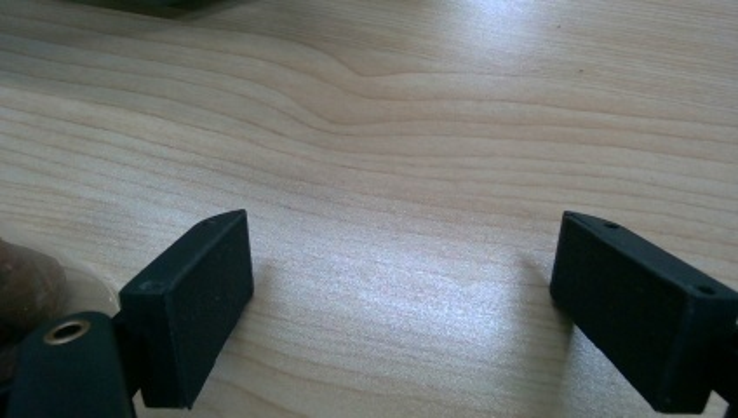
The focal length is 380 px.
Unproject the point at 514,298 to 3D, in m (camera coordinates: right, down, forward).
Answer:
(0.050, 0.030, 0.130)

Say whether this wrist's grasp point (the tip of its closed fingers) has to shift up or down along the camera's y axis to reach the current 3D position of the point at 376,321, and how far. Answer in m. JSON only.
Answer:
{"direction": "down", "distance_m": 0.031}

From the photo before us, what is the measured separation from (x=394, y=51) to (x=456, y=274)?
4.52 inches

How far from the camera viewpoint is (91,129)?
0.542 ft

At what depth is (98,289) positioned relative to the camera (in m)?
0.131

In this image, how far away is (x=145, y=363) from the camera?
0.064 meters

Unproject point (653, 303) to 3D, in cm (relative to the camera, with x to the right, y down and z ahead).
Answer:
(5.3, 1.7, 7.0)

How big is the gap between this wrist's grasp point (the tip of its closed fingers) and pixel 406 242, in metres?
0.026

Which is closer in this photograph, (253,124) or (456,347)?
(456,347)

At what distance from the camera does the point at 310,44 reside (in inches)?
7.46

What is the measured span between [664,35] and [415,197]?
0.520ft

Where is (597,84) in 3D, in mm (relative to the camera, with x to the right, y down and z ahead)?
(106, -58, 174)

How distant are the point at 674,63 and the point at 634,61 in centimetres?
1.8

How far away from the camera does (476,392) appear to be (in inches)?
4.60

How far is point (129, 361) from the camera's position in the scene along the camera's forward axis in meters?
0.062

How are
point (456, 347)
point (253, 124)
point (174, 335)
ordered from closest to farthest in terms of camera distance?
point (174, 335), point (456, 347), point (253, 124)

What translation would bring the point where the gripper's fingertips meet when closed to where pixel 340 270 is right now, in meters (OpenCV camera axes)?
(-0.019, 0.015, 0.023)

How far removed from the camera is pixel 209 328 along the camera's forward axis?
0.248ft

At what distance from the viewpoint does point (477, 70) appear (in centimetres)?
17.8

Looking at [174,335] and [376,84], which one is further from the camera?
[376,84]

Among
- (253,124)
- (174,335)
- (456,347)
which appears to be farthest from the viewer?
(253,124)

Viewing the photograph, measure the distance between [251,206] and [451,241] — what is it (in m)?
0.077

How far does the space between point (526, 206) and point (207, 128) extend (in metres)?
0.136

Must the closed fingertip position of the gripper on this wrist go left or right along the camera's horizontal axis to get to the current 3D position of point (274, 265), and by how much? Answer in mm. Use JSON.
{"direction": "left", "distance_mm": 43}

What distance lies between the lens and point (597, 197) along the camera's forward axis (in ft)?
0.479

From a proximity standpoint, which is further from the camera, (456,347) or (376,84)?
(376,84)

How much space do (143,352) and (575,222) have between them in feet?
0.310
